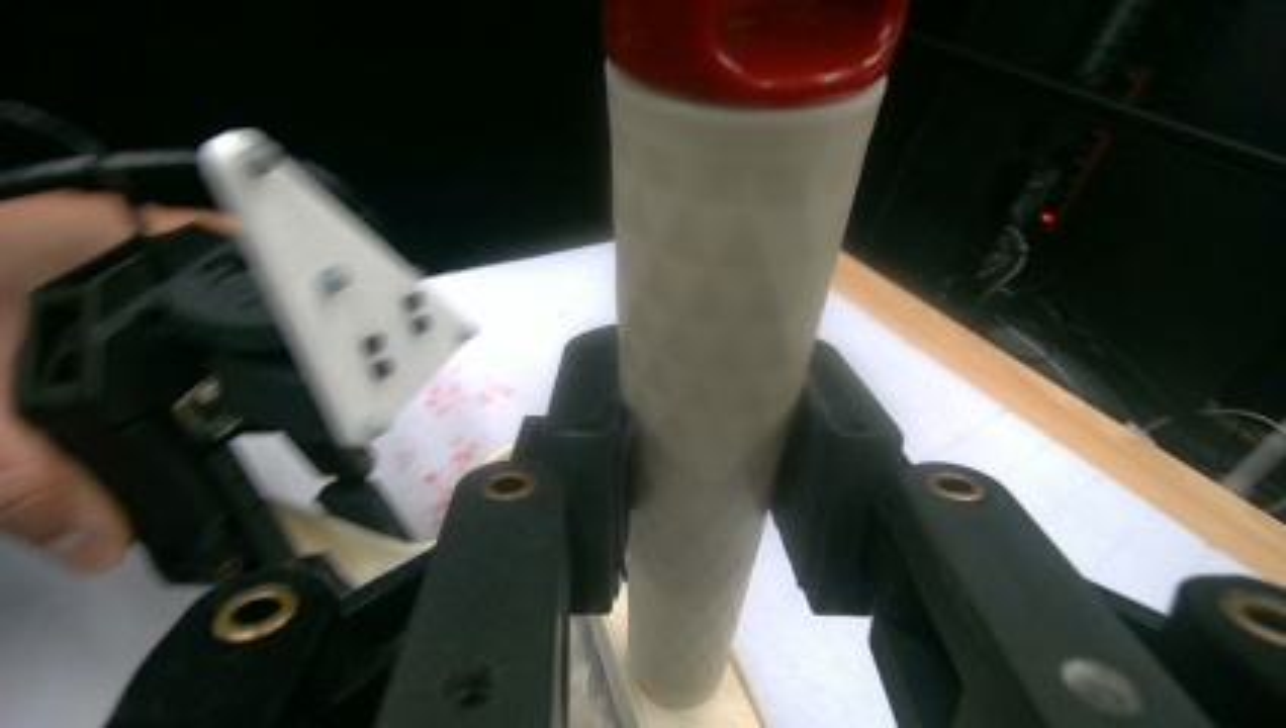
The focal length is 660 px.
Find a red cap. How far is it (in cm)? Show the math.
Pixel: (729, 53)
Edge pixels: (608, 53), (893, 53)
Size in the image = 893 − 608 = 285 px
Physical size ≈ 2.4 cm
Depth = focal length × physical size / size in the image = 660 × 2.4 / 285 = 5.6 cm
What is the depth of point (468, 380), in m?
0.360
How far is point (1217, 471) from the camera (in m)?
1.429
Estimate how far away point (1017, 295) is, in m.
1.835
